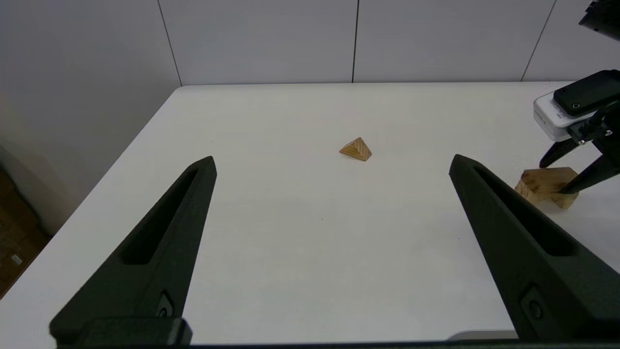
For this image, is the camera closer to the spot at (x=93, y=66) or not, when compared with the spot at (x=187, y=318)? True or false?

False.

Camera distance of the spot at (x=18, y=296)?

Roughly 12.1 inches.

Give the depth of the spot at (x=21, y=291) relative to the camera.

Roughly 12.3 inches.

Is the spot at (x=329, y=327) nearer the camera than the spot at (x=81, y=303), or is it the reverse?

The spot at (x=81, y=303).

